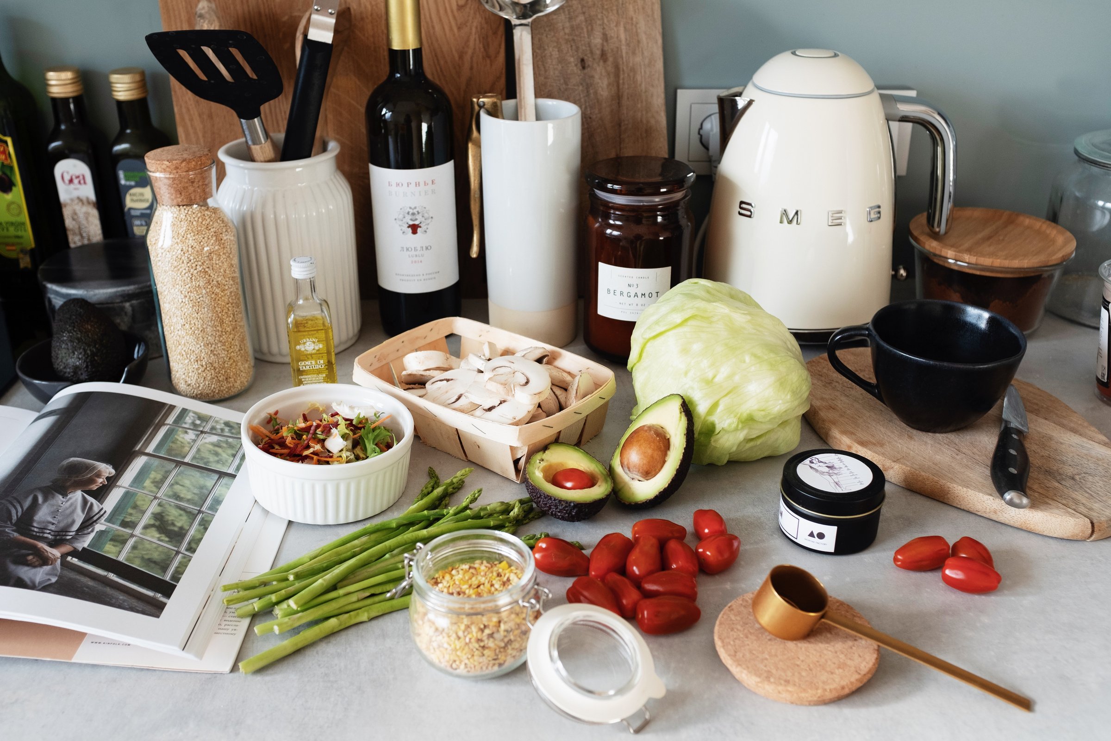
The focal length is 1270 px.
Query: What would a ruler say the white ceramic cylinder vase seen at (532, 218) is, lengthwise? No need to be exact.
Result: Roughly 20 centimeters.
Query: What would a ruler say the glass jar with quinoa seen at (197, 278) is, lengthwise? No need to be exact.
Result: Roughly 19 centimeters.
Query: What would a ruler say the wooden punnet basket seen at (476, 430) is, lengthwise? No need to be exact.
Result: Roughly 19 centimeters.
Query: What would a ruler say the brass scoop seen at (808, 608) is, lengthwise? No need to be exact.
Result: Roughly 18 centimeters.
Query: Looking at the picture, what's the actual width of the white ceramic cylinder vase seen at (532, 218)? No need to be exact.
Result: It measures about 8 centimeters.
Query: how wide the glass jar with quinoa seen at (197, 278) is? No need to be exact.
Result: 7 centimeters
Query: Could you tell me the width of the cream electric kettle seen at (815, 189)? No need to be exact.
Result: Approximately 23 centimeters.
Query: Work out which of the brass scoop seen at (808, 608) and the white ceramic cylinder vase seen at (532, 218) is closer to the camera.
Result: the brass scoop
